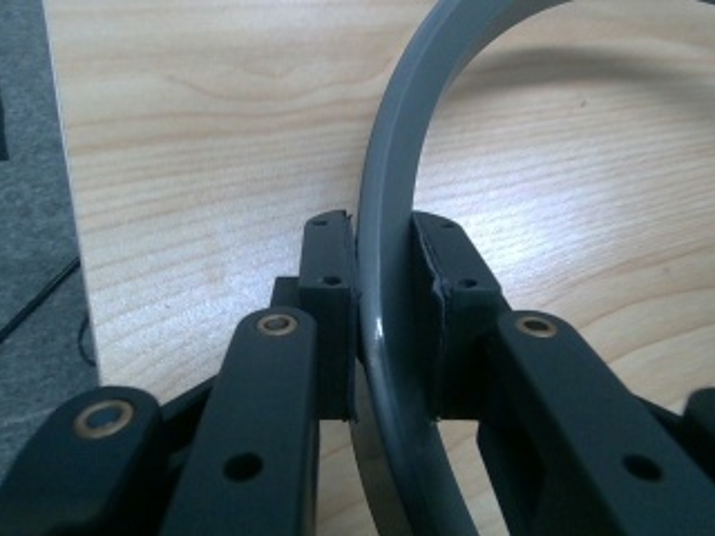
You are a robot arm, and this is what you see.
The range from the camera to pixel (394, 470) is 85 mm.
Of pixel (463, 322) and pixel (709, 240), the lower depth value goes to pixel (463, 322).
The segment joining pixel (682, 213) and pixel (526, 291) has a length of 78 mm.
